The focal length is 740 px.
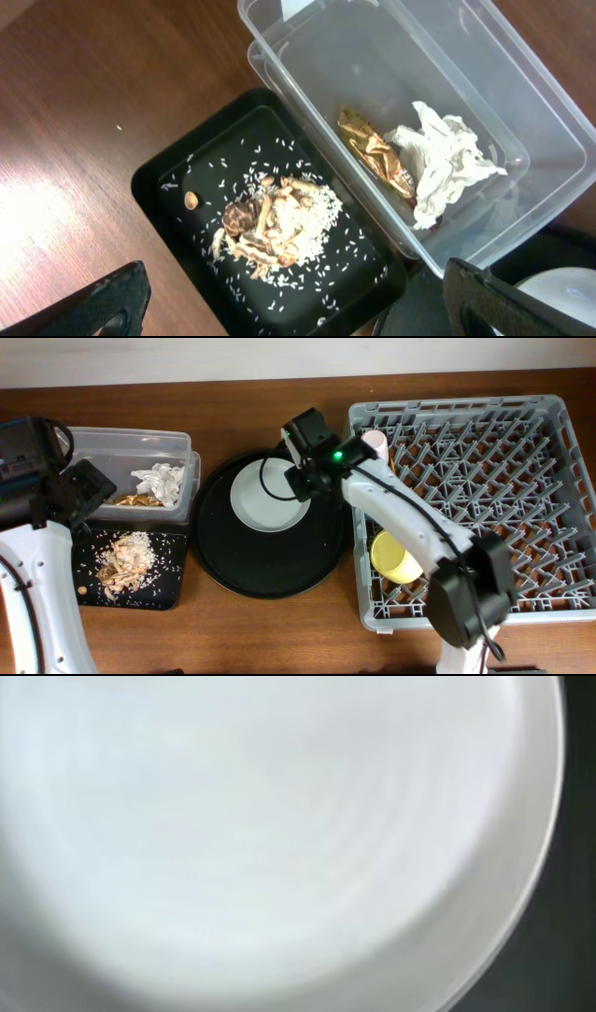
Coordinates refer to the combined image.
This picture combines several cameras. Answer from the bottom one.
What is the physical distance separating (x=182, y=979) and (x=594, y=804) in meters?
0.131

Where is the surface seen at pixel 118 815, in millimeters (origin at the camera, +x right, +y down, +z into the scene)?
(-51, -9, 229)

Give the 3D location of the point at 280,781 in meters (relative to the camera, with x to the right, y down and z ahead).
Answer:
(-0.004, -0.019, 0.221)

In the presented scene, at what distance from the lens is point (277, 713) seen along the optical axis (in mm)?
220

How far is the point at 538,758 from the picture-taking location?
195mm

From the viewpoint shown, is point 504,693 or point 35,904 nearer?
point 504,693

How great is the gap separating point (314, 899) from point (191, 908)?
0.036m

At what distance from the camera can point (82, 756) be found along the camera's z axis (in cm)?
22.9

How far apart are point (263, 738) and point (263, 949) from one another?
0.062 meters

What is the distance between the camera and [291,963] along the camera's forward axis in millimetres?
222

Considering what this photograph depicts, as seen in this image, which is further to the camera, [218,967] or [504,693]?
[218,967]

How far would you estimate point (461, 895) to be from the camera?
0.668 feet

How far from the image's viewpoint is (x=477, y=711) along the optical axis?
204 millimetres

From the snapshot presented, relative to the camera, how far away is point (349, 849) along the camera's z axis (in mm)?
217

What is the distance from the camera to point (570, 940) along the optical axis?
20.8 cm

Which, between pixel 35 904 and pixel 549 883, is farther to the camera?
pixel 35 904

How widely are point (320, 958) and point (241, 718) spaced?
74mm

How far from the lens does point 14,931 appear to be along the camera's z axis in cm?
22.8

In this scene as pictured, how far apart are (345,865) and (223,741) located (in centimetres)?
5.1

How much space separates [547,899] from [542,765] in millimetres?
41

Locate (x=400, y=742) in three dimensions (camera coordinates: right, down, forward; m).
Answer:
(0.030, -0.029, 0.212)
